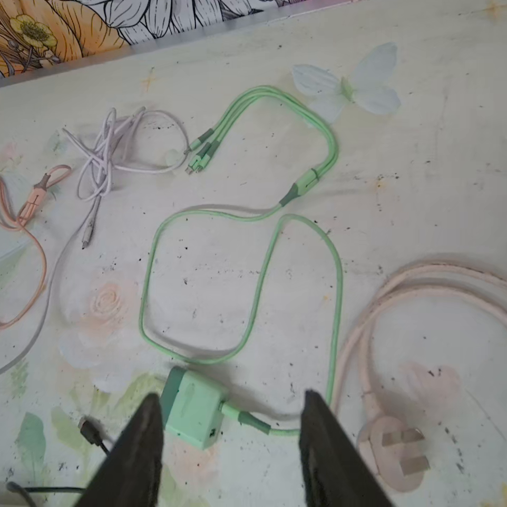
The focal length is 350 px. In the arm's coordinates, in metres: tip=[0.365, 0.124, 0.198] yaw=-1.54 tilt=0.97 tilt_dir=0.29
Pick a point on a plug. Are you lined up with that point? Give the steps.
Plug: at (389, 444)
Spot straight below the gripper: (320, 400)
Offset right in the picture ≈ 0.041 m
Offset up in the picture ≈ -0.021 m
Picture right, in the arm's axes = (cos(yaw), sin(yaw)) = (cos(-1.54), sin(-1.54)) = (0.031, -1.000)
Picture up, in the arm's axes = (-sin(yaw), cos(yaw)) = (1.000, 0.031)
Move = offset right × picture right + offset up × picture up = 0.041 × (0.031, -1.000) + (-0.021) × (1.000, 0.031) = (-0.020, -0.042) m
Goal = tip + move = (0.365, 0.124) + (-0.020, -0.042) = (0.345, 0.082) m
Length of the move = √((-0.020)² + (-0.042)²) = 0.047 m
Lined up (within 0.02 m)? 0.047 ≥ 0.02, so no
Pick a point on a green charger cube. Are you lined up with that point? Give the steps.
Green charger cube: at (193, 398)
Spot straight below the gripper: (320, 400)
Offset right in the picture ≈ -0.089 m
Offset up in the picture ≈ 0.003 m
Picture right, in the arm's axes = (cos(yaw), sin(yaw)) = (cos(-1.54), sin(-1.54)) = (0.031, -1.000)
Picture up, in the arm's axes = (-sin(yaw), cos(yaw)) = (1.000, 0.031)
Move = offset right × picture right + offset up × picture up = -0.089 × (0.031, -1.000) + 0.003 × (1.000, 0.031) = (0.000, 0.089) m
Goal = tip + move = (0.365, 0.124) + (0.000, 0.089) = (0.365, 0.213) m
Length of the move = √(0.000² + 0.089²) = 0.089 m
Lined up (within 0.02 m)? 0.089 ≥ 0.02, so no
